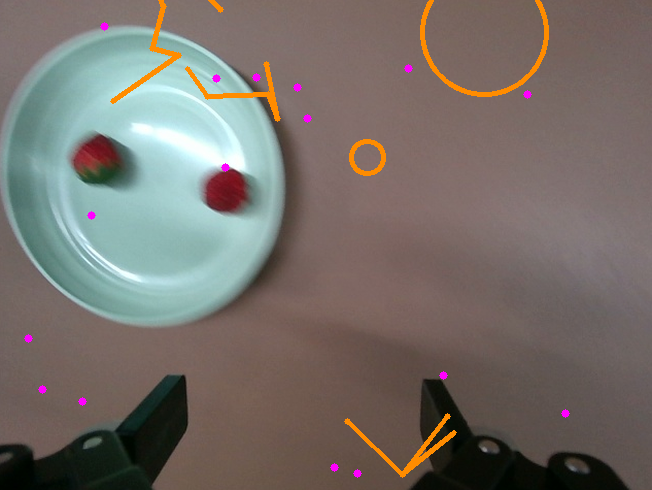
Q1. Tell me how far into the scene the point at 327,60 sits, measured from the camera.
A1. 275 mm.

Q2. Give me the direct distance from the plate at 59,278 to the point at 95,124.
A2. 115 mm.

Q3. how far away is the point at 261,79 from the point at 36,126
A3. 163 mm.

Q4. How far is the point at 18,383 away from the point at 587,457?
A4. 400 mm.

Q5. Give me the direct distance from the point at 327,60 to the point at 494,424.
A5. 291 mm.

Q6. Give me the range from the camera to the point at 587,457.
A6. 96 mm.

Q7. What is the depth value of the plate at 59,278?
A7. 290 mm.

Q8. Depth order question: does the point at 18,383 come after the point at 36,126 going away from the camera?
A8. Yes.

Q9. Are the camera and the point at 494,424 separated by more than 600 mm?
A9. No.

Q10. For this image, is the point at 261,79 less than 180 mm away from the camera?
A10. No.

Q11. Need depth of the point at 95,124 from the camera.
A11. 291 mm.

